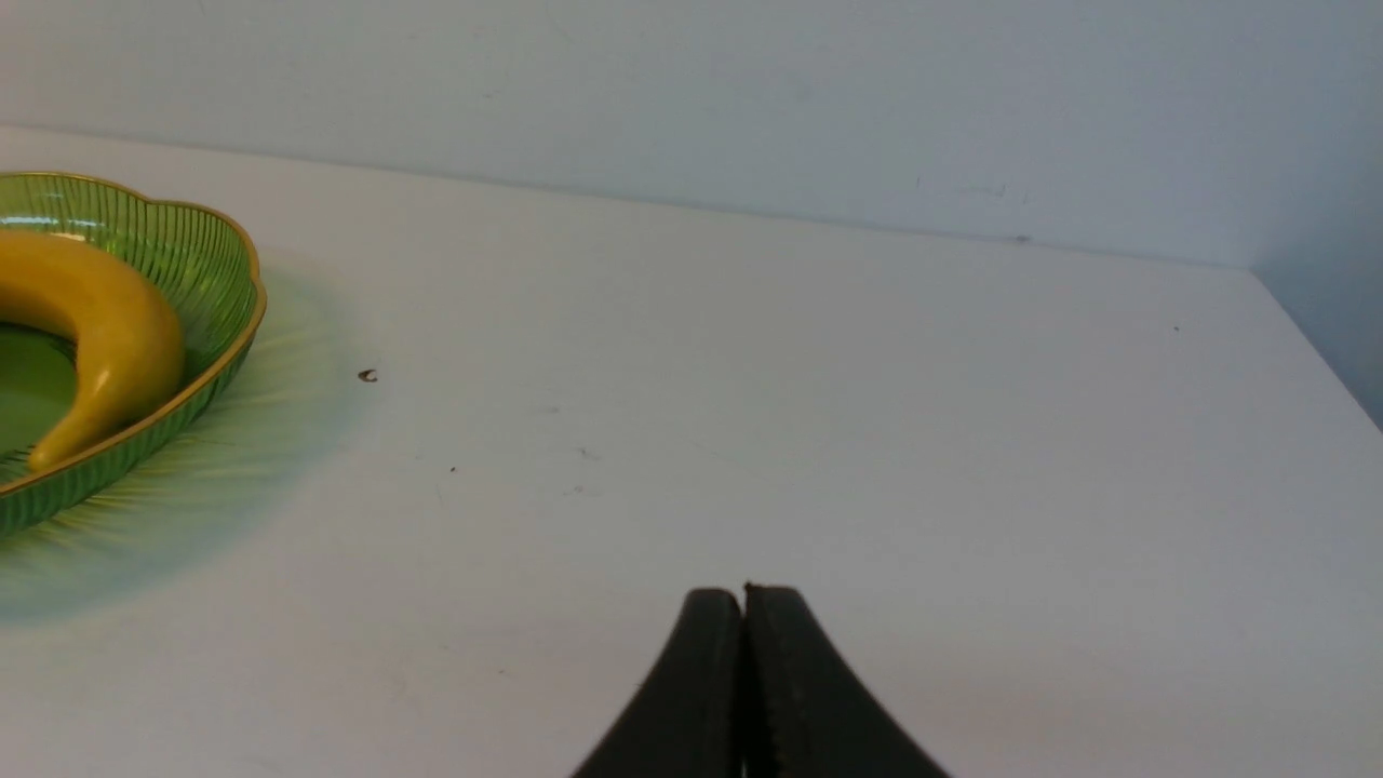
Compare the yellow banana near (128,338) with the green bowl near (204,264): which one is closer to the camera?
The yellow banana.

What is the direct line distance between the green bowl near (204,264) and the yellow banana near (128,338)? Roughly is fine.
Around 7 centimetres.

